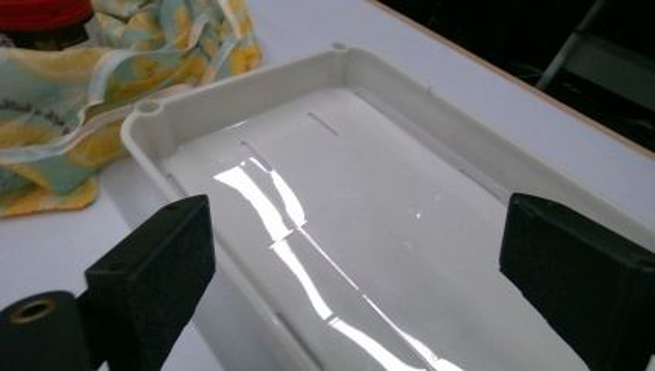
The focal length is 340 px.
<question>Tell me the distance between the camera and the spot at (64, 218).</question>
<answer>About 18.6 cm.</answer>
<question>Is the tray at (371, 192) nearer to the point the photo was taken from than the spot at (604, 48)?</question>
<answer>Yes.</answer>
<question>What is the depth value of the spot at (431, 122)?</question>
<answer>About 27.3 cm.</answer>
<question>need distance the spot at (385, 336) to the tray at (371, 192)</question>
<answer>About 9.5 cm.</answer>
